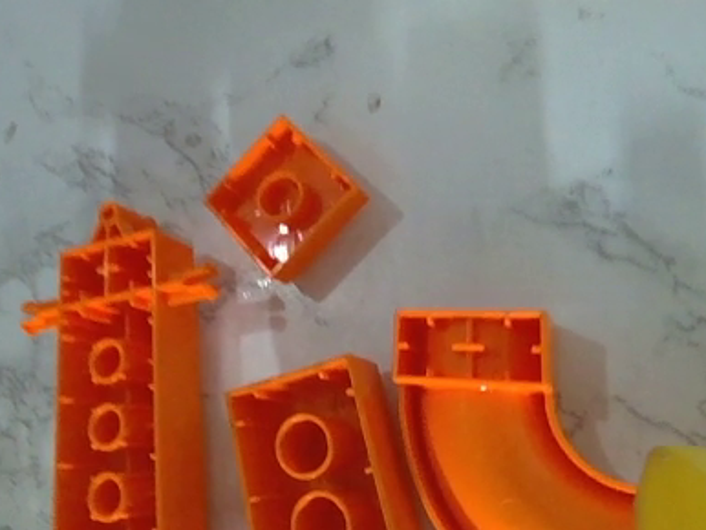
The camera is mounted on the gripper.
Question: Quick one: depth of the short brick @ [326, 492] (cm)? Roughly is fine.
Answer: 15

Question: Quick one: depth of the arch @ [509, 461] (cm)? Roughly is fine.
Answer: 15

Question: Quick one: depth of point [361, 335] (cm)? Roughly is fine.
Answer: 18

